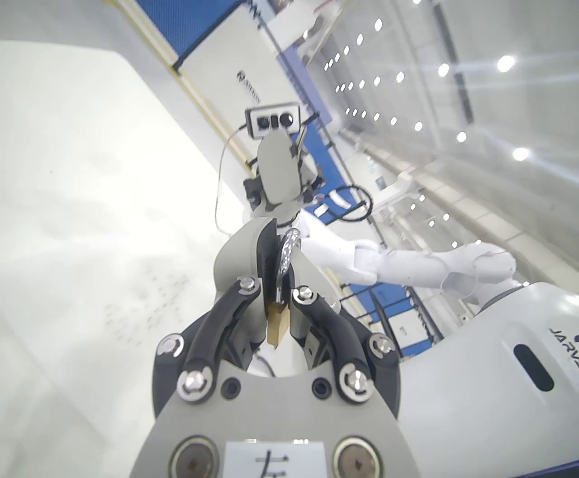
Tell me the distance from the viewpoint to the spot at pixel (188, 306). 349 mm.
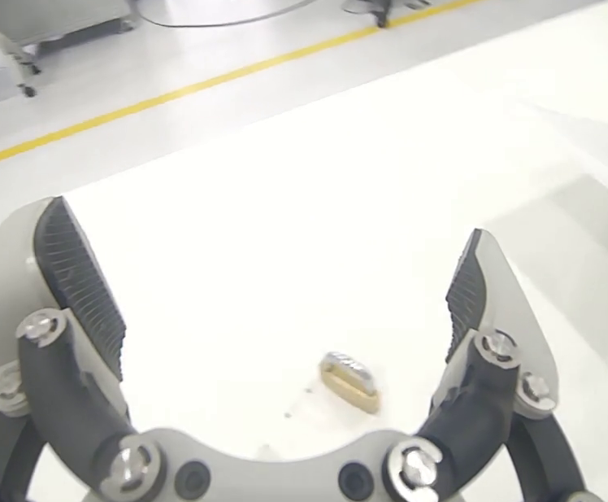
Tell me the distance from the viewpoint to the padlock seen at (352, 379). 273 mm.
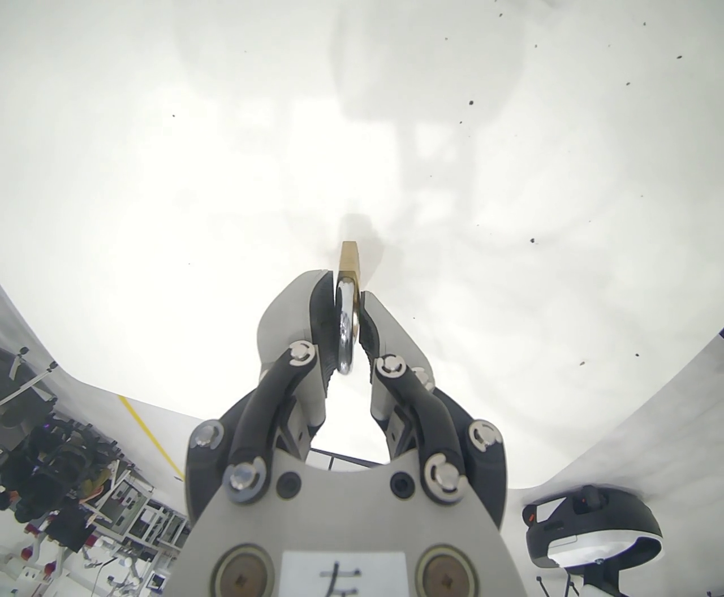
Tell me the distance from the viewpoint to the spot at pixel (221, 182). 145 mm.
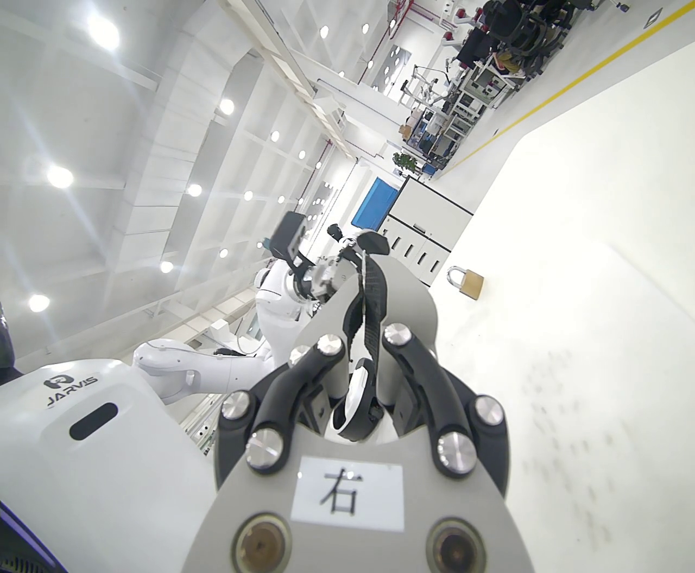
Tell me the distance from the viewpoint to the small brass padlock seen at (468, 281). 438 mm.
